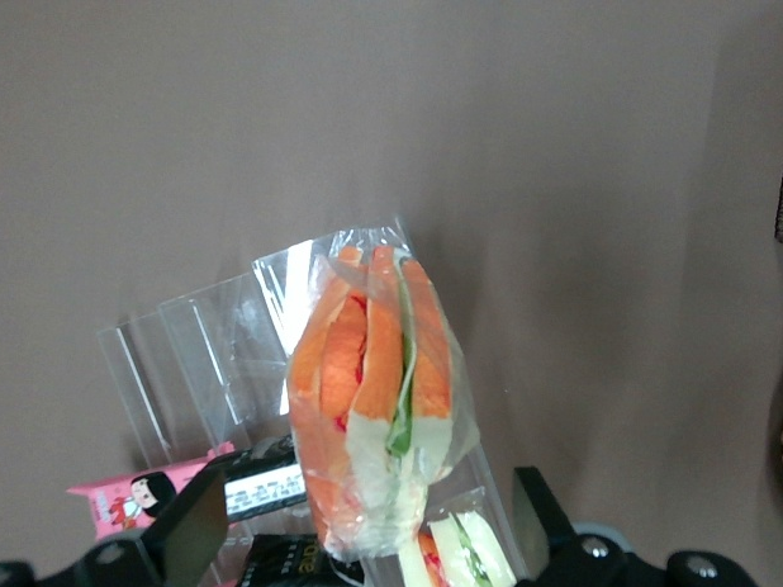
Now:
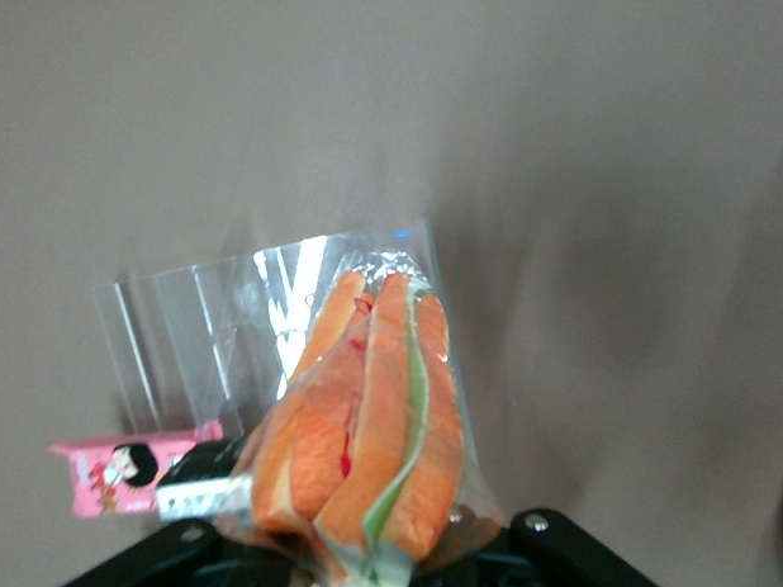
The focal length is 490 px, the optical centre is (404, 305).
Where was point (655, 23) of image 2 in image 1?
[578, 35]
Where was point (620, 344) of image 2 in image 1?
[594, 321]
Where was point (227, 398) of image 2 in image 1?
[234, 418]
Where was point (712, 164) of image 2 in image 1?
[648, 148]
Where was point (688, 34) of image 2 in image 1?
[608, 41]
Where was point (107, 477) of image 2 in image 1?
[127, 510]
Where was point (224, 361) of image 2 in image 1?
[227, 382]
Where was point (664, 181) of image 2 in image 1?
[609, 169]
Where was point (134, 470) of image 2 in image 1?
[153, 500]
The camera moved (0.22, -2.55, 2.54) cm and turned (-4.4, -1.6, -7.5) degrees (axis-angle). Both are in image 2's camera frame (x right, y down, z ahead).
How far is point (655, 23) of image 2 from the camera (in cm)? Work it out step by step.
Match in image 1: (578, 35)
Lens distortion: small
Corrected for the turn = (578, 35) rotated by (4.4, 1.6, 7.5) degrees = (640, 8)
Shift in x = 640 - 655 = -15 px
Pixels from centre = 640 - 404 = 236 px
Depth = (focal length * move right - pixels from centre * move ahead) / shift = (490 * 0.22 - 236 * 2.54) / (-15) = (107.8 - 599.44) / (-15) = -491.64 / (-15) = 32.8 cm
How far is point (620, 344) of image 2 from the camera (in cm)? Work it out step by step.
Match in image 1: (594, 321)
Lens distortion: small
Corrected for the turn = (594, 321) rotated by (4.4, 1.6, 7.5) degrees = (608, 309)
Shift in y = 309 - 344 = -35 px
Pixels from centre = 309 - 305 = 4 px
Depth = (focal length * move down - pixels from centre * move ahead) / shift = (490 * (-2.55) - 4 * 2.54) / (-35) = (-1249.5 - 10.16) / (-35) = -1259.66 / (-35) = 36.0 cm
